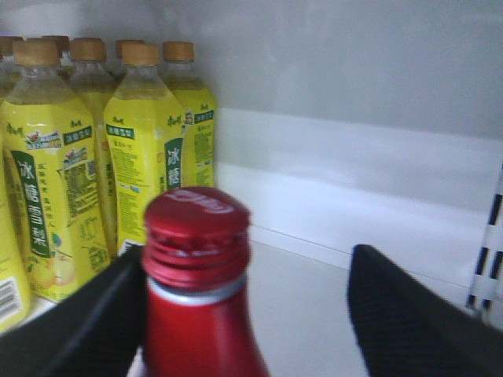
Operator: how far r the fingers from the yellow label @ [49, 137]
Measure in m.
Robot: 0.23 m
